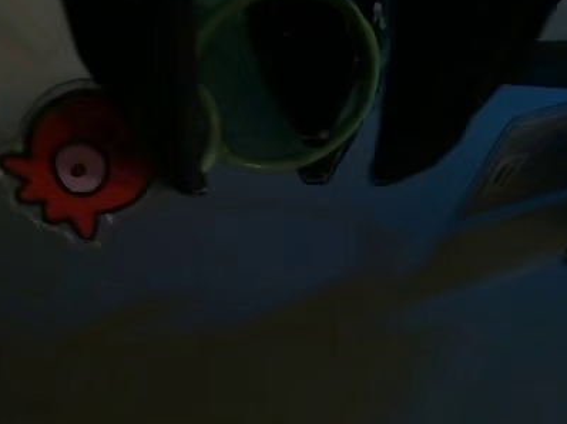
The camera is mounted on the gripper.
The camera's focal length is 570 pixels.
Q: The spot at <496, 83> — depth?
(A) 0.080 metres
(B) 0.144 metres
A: A
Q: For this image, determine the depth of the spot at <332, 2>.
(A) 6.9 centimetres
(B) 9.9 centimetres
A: B
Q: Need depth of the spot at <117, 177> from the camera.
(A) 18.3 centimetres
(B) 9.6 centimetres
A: B
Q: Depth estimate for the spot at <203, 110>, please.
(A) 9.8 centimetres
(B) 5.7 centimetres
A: A
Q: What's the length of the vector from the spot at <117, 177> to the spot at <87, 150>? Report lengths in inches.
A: 0.3 inches
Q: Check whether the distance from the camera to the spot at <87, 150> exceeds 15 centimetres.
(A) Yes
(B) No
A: B
